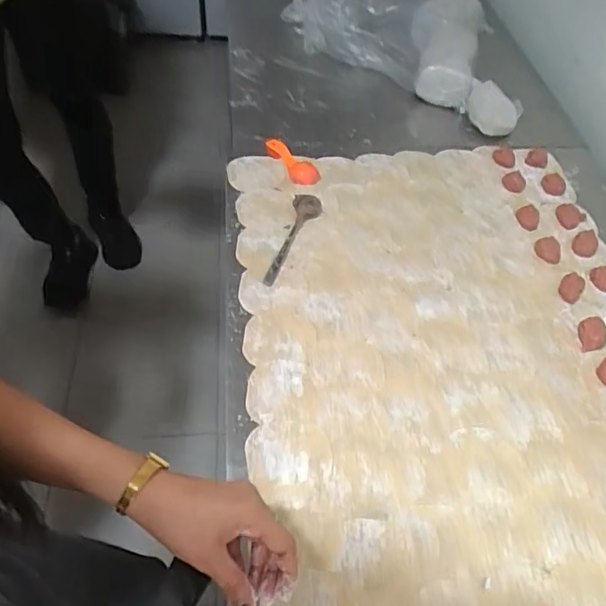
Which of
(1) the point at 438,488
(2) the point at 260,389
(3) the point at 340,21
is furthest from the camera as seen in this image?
(3) the point at 340,21

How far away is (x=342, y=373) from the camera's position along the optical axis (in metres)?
0.592

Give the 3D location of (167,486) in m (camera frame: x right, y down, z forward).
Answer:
(-0.100, 0.135, 0.393)

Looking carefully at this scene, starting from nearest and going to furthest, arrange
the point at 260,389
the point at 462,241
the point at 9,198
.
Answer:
the point at 260,389 < the point at 462,241 < the point at 9,198

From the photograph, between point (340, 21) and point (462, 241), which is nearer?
point (462, 241)

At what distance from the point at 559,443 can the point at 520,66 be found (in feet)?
2.824

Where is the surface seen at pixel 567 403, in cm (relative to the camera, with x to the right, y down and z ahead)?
(29.0, 11.0, 58.7)

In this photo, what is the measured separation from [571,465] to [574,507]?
0.045m

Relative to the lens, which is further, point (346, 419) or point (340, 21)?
point (340, 21)

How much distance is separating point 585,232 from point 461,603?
52.1 centimetres

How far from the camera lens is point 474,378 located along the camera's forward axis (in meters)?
0.605

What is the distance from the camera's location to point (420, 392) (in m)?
0.585

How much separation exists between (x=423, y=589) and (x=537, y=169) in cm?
61.7

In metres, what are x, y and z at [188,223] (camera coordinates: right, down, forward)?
(-0.385, -0.267, 1.784)

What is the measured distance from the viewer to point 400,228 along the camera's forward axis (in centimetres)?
73.7

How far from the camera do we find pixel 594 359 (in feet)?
2.062

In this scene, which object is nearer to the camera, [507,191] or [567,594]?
[567,594]

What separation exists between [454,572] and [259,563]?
0.181 metres

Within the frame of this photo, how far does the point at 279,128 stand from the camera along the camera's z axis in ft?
3.132

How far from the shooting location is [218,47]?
206.4 cm

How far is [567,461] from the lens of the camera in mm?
548

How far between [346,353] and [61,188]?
1.461 m

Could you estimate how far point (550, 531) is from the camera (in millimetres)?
502
